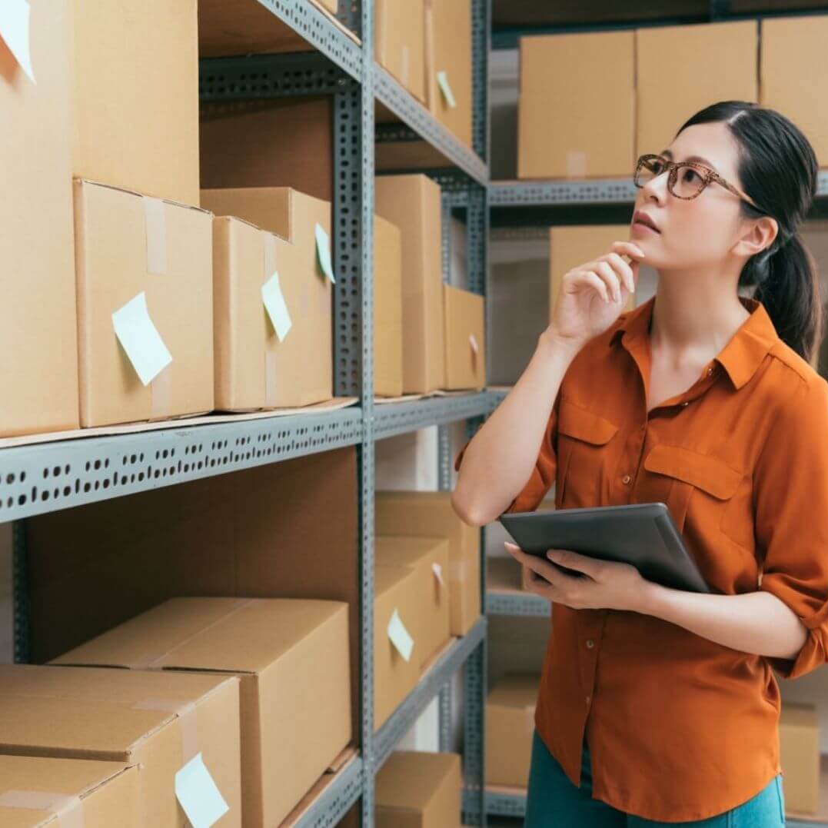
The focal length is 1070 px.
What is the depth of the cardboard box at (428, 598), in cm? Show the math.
Opposite edges: (414, 536), (421, 671)
Physical span ≈ 28.0 cm
Span in pixels = √((421 - 414)² + (671 - 536)²) = 135 px
Depth = focal length × physical span / span in pixels = 1070 × 28.0 / 135 = 221.9 cm
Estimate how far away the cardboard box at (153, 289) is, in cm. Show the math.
Opposite edges: (142, 194), (143, 421)
Physical span ≈ 21.2 cm
Span in pixels = √((143 - 142)² + (421 - 194)²) = 227 px
Depth = focal length × physical span / span in pixels = 1070 × 21.2 / 227 = 99.9 cm
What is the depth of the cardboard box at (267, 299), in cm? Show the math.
Opposite edges: (264, 187), (274, 409)
Physical span ≈ 30.1 cm
Span in pixels = √((274 - 264)² + (409 - 187)²) = 222 px
Depth = focal length × physical span / span in pixels = 1070 × 30.1 / 222 = 145.1 cm
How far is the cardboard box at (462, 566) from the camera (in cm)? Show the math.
Opposite edges: (377, 491), (477, 620)
Physical span ≈ 37.8 cm
Span in pixels = √((477 - 377)² + (620 - 491)²) = 163 px
Depth = focal length × physical span / span in pixels = 1070 × 37.8 / 163 = 248.1 cm
